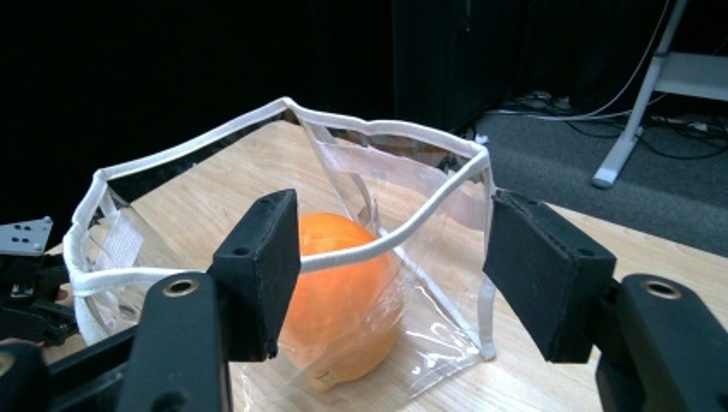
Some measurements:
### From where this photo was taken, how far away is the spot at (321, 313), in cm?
25.7 centimeters

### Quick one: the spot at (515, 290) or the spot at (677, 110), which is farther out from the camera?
the spot at (677, 110)

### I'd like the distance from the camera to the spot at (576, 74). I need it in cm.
180.7 centimeters

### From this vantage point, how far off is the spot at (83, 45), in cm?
85.4 centimeters

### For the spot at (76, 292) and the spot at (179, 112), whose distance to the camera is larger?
the spot at (179, 112)

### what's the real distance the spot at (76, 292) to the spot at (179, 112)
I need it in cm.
105.6 centimeters

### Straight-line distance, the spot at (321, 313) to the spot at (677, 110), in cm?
212.3 centimeters

